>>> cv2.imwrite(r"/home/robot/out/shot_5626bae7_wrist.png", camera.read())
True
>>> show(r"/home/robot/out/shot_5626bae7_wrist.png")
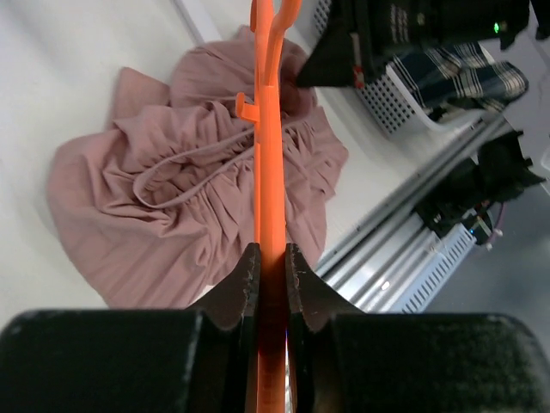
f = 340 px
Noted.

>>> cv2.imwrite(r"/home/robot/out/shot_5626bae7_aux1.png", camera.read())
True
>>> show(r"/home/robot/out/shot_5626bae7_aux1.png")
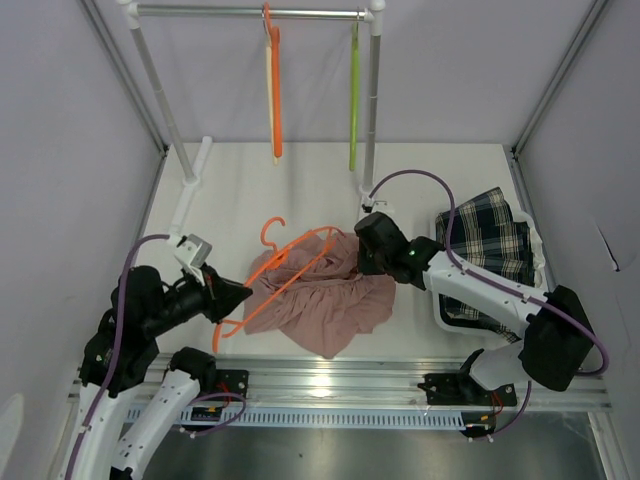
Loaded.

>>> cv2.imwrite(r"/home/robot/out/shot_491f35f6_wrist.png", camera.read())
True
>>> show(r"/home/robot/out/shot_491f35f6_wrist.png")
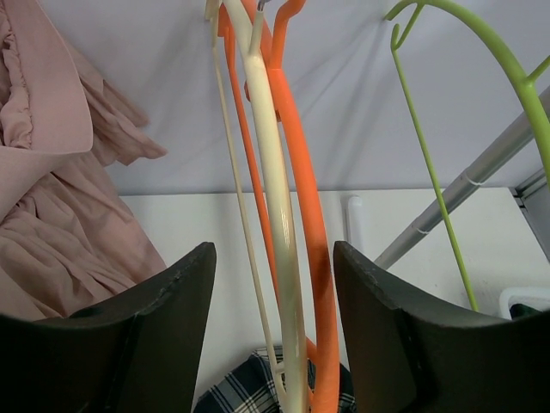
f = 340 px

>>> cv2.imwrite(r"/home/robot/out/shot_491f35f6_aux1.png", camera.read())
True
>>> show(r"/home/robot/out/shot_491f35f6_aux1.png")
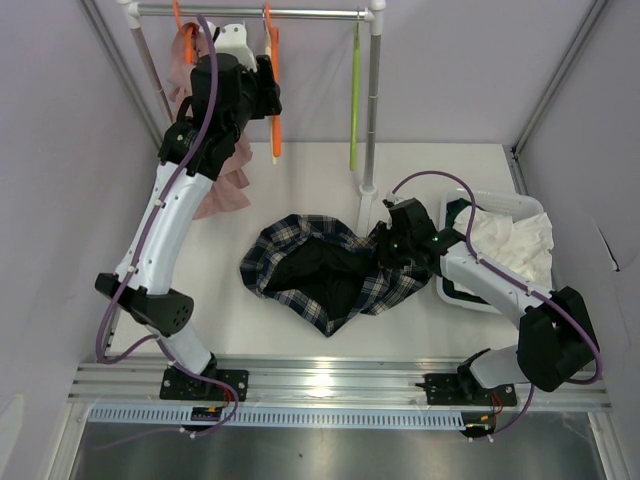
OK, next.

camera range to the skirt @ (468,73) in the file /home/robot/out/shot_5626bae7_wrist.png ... 18.5 inches.
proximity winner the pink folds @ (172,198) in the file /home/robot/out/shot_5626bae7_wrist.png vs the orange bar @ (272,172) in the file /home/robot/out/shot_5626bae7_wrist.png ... The orange bar.
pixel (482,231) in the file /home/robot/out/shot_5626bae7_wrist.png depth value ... 23.2 inches.
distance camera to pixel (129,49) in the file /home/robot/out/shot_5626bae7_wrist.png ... 17.7 inches.
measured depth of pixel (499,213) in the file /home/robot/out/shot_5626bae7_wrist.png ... 24.6 inches.
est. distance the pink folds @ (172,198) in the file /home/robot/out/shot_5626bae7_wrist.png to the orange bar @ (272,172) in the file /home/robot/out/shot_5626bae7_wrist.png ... 9.5 inches.
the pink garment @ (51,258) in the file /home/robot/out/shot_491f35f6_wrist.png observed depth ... 6.9 inches.
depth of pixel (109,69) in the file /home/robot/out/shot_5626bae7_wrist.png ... 16.8 inches.
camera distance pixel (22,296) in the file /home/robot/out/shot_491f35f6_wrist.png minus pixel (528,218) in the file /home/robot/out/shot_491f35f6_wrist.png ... -25.6 inches.
